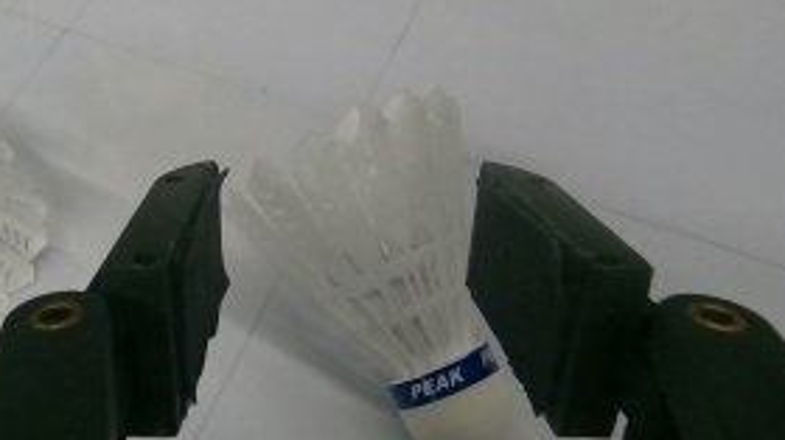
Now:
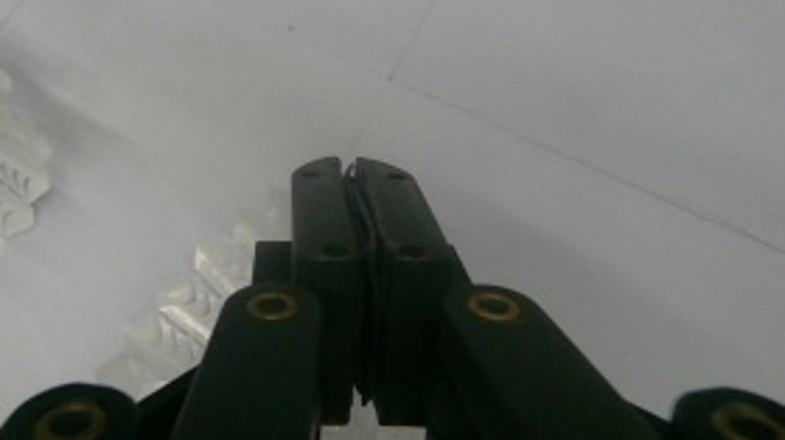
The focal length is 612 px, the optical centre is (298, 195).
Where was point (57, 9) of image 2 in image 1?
[56, 90]
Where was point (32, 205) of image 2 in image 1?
[32, 262]
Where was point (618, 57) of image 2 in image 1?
[560, 91]
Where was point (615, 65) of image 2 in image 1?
[558, 99]
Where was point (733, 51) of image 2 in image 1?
[665, 78]
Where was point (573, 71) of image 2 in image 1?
[520, 106]
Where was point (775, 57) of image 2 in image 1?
[703, 80]
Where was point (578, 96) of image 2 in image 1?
[528, 128]
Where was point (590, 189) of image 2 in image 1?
hidden
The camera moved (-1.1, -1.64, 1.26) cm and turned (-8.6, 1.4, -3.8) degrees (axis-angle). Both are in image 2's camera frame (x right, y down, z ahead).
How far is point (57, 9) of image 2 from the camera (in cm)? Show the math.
In image 1: (56, 90)
Lens distortion: small
With the camera's turn undone = (56, 90) rotated by (8.6, -1.4, 3.8) degrees = (39, -27)
Shift in y = -27 - 9 = -36 px
Pixels from centre = -27 - 195 = -222 px
Depth = (focal length * move down - pixels from centre * move ahead) / shift = (612 * (-1.64) - (-222) * 1.26) / (-36) = (-1003.68 - (-279.72)) / (-36) = -723.96 / (-36) = 20.1 cm
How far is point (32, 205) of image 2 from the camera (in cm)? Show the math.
In image 1: (32, 262)
Lens distortion: small
With the camera's turn undone = (32, 262) rotated by (8.6, -1.4, 3.8) degrees = (14, 152)
Shift in y = 152 - 205 = -53 px
Pixels from centre = 152 - 195 = -43 px
Depth = (focal length * move down - pixels from centre * move ahead) / shift = (612 * (-1.64) - (-43) * 1.26) / (-53) = (-1003.68 - (-54.18)) / (-53) = -949.5 / (-53) = 17.9 cm
